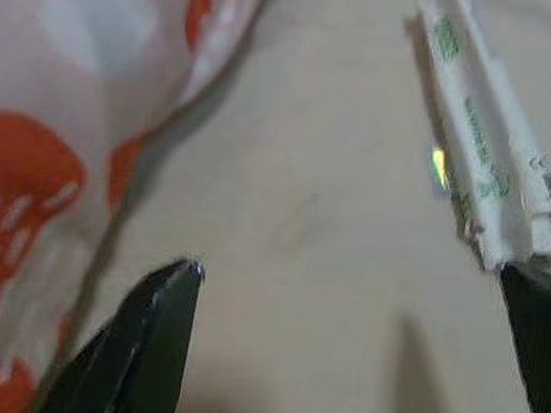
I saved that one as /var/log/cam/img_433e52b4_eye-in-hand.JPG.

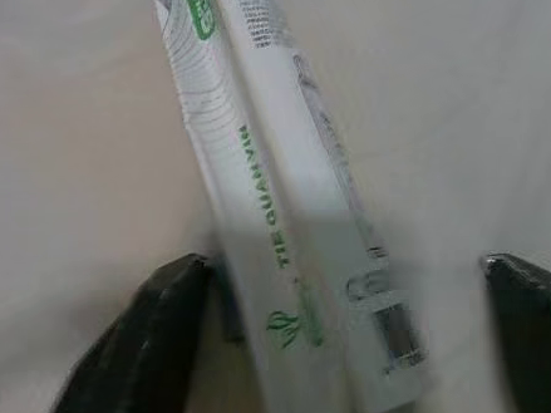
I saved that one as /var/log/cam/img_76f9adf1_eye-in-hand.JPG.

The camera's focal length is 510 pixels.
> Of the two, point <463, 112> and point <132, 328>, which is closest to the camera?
point <132, 328>
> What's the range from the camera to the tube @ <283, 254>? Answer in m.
0.099
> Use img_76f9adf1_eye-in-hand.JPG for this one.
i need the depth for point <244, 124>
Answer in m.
0.112
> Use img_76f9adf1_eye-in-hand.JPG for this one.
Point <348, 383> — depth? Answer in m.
0.089
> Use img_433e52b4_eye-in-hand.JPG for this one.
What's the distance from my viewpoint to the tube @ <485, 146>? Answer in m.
0.188
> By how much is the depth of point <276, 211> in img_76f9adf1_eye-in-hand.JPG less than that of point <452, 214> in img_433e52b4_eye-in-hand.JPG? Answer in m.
0.085
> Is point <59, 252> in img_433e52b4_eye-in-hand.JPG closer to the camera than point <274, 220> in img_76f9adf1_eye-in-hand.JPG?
no
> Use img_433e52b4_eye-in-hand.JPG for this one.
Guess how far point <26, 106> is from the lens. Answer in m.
0.108
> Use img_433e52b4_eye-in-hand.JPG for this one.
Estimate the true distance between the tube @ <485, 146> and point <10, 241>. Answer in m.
0.157
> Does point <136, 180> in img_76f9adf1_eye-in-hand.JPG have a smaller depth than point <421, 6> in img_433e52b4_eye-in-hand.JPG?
yes
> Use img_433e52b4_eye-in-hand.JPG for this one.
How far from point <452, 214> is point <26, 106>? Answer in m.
0.142
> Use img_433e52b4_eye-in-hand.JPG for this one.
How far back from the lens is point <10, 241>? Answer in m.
0.111
